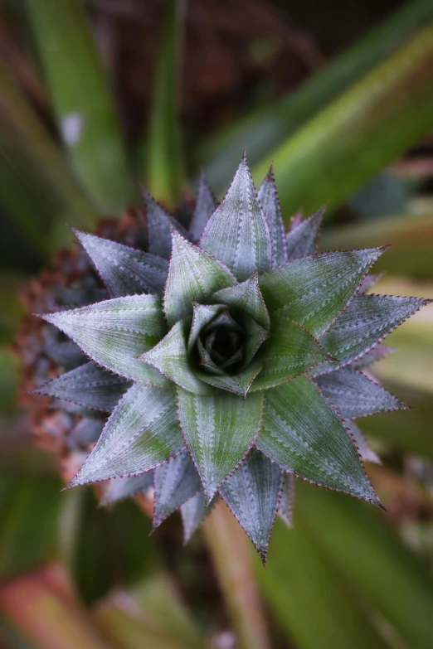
How far is the thick succulent leaf at 310,439 located from the rosette of leaves at 228,360? Measure in inches. -> approximately 1.4 inches
How wide should I open the fingers to get around the thick succulent leaf at 310,439? Measure in inches. -> approximately 0.8 inches
Does the rosette of leaves at 228,360 surpass 7 inches in width? -> no
